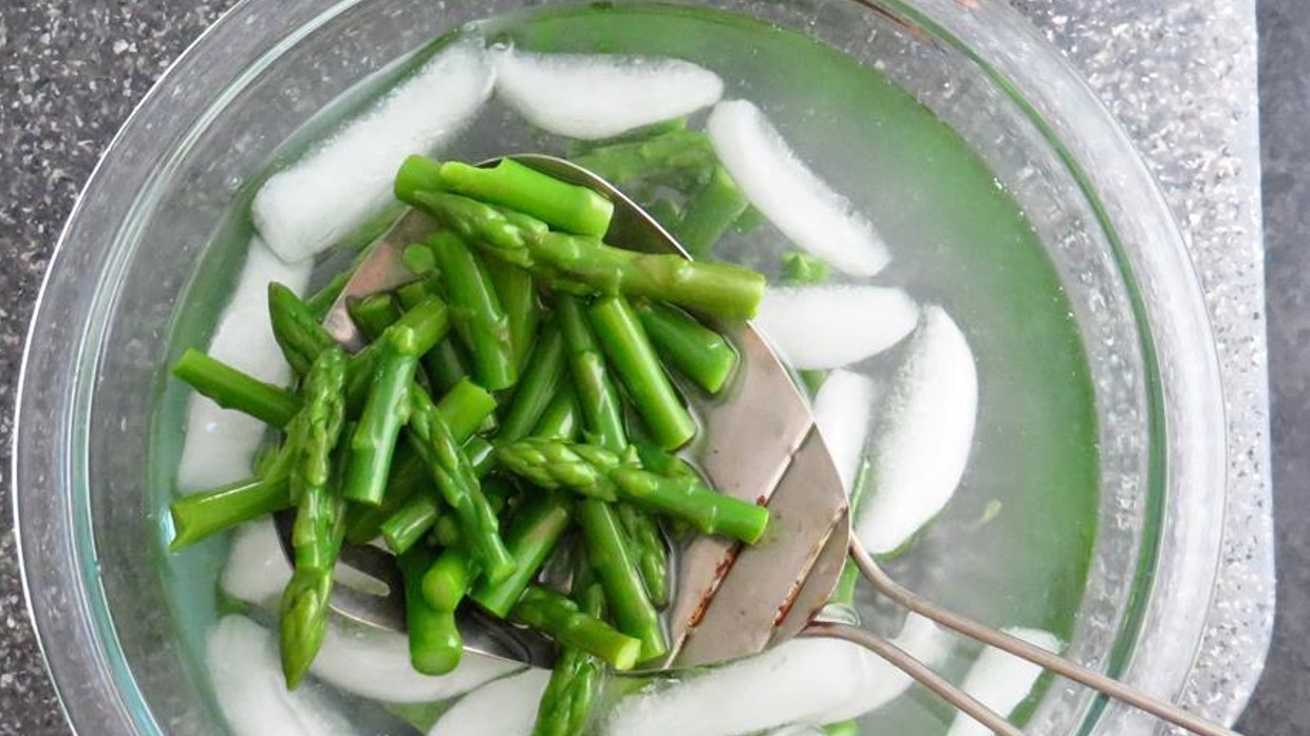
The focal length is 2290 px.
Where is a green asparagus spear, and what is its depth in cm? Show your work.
Pixel: (598, 259)
Edges: (411, 200), (755, 304)
Apparent size = sqrt((755 - 411)**2 + (304 - 200)**2) = 359 px
Physical size ~ 7.8 cm
Distance from the camera = focal length * physical size / apparent size = 2290 * 7.8 / 359 = 49.8 cm
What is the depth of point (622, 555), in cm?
50.2
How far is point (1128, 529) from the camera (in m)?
0.54
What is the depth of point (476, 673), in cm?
52.5
